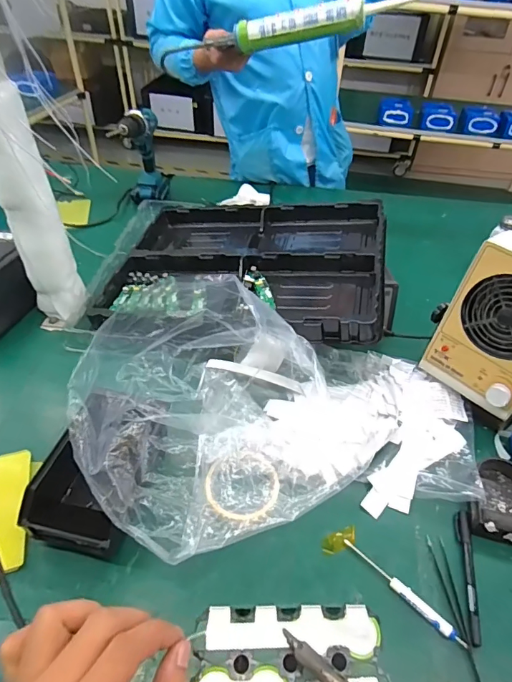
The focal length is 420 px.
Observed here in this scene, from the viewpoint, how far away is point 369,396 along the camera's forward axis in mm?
607

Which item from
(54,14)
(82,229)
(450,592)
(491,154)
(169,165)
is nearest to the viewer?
(450,592)

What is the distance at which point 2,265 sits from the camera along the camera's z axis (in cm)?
68.8

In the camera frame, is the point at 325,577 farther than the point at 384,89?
No

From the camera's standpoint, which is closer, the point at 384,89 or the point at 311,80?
the point at 311,80

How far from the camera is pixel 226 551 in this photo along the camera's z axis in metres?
0.480

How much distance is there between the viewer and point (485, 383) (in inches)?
21.79

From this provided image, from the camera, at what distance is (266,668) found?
29.3 cm

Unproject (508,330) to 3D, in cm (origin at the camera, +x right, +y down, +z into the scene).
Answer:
(32.7, -1.4, 52.1)

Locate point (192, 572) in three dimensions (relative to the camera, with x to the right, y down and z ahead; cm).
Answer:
(-6.9, 25.4, 46.7)

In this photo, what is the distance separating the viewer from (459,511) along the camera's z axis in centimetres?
50.9

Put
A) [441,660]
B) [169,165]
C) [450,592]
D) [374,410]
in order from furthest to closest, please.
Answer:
1. [169,165]
2. [374,410]
3. [450,592]
4. [441,660]

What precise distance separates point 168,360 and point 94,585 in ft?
0.929

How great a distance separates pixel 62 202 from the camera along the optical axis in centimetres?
102.1

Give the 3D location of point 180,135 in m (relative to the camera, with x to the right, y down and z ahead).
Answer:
(-0.462, -1.282, 2.591)

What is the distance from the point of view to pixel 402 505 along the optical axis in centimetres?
51.3

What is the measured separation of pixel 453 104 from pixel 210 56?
1356 mm

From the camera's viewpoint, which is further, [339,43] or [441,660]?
[339,43]

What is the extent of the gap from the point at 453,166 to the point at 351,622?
8.647ft

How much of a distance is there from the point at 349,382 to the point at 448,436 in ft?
0.510

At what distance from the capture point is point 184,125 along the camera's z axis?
2553 mm

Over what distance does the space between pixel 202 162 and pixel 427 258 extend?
2124 millimetres

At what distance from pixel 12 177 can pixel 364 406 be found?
0.585m
